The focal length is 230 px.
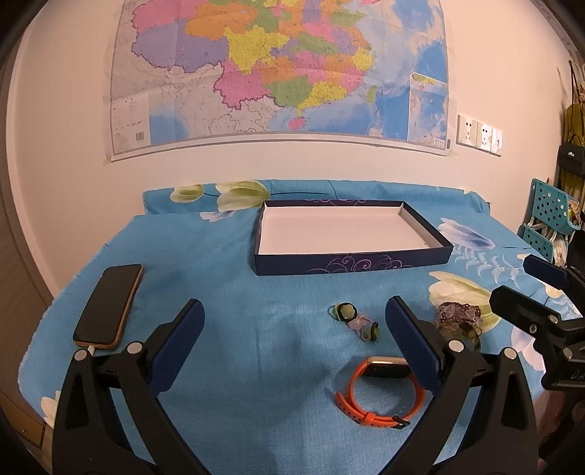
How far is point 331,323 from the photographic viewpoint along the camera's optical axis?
0.22 meters

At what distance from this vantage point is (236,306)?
235 mm

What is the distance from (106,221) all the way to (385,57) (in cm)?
89.2

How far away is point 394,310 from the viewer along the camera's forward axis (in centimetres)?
9.8

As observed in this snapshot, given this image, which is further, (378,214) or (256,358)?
(378,214)

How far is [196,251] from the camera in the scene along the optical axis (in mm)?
323

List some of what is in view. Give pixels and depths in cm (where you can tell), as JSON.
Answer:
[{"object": "phone", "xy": [110, 305], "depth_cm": 19.9}, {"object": "orange band watch", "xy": [376, 405]}, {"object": "purple bead bracelet", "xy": [456, 315]}, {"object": "teal perforated rack", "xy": [544, 219]}, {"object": "dark blue tray", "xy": [351, 264], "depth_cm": 28.3}, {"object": "blue flowered cloth", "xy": [226, 292], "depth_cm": 25.2}]

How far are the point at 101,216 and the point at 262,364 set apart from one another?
0.68 meters

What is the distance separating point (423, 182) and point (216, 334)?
0.59 metres

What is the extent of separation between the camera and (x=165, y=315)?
20.9cm

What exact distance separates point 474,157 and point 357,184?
42.4 centimetres

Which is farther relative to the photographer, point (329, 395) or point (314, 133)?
point (314, 133)

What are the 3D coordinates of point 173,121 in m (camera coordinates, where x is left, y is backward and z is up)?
(0.280, -0.420, 0.267)

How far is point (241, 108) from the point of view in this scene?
0.43m

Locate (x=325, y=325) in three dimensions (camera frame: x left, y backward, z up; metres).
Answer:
(-0.032, -0.213, -0.091)

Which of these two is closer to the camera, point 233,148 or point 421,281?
point 421,281

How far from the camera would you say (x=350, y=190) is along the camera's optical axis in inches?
19.95

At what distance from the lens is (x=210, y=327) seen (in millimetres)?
206
